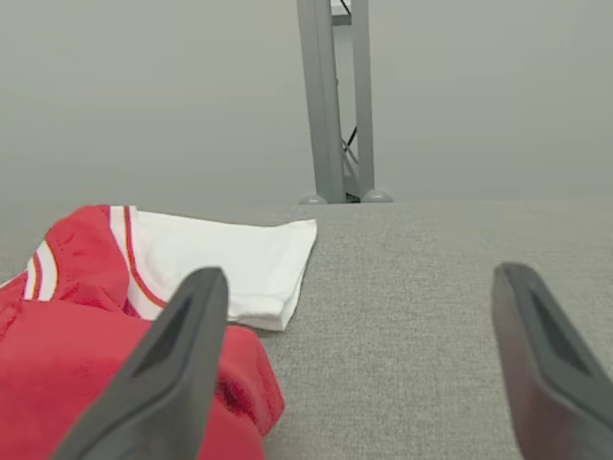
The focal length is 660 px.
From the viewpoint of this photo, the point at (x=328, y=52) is 70.2cm away.
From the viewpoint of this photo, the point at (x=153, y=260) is 37.4cm away.
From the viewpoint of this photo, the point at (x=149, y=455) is 7.8cm away.
